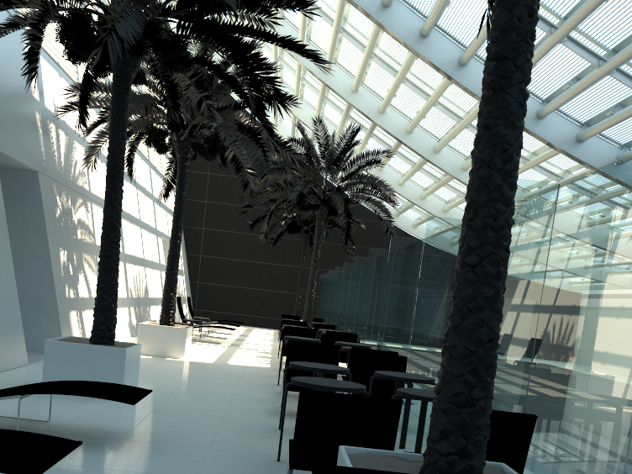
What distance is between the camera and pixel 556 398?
216 inches

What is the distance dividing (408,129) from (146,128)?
8.44 meters

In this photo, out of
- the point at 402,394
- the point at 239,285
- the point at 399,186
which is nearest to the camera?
the point at 402,394

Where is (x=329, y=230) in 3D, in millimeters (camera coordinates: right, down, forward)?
(625, -241, 34431)

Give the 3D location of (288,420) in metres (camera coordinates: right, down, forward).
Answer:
(-0.33, 2.21, 8.71)

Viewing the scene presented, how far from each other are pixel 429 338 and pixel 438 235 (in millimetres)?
1235

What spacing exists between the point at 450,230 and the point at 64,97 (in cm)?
1015

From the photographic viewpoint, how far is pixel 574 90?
14.1m

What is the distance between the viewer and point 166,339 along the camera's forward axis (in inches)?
583

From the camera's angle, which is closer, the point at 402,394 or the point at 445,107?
the point at 402,394

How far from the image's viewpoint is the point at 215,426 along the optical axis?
776 centimetres

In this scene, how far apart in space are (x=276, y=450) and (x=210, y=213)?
2789cm

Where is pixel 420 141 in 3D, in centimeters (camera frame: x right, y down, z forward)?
(296, -262, 2199)

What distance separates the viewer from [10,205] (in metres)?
13.2

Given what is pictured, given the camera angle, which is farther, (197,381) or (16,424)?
(197,381)

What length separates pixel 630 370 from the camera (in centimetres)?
447

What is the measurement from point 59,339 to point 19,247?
452cm

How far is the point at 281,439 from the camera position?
6401 millimetres

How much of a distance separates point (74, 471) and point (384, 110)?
1768 cm

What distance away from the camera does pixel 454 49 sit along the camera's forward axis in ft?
52.3

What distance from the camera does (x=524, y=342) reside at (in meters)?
6.17

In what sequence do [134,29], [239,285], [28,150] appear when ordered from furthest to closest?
[239,285] > [28,150] > [134,29]

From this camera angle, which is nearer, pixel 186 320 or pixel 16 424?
pixel 16 424
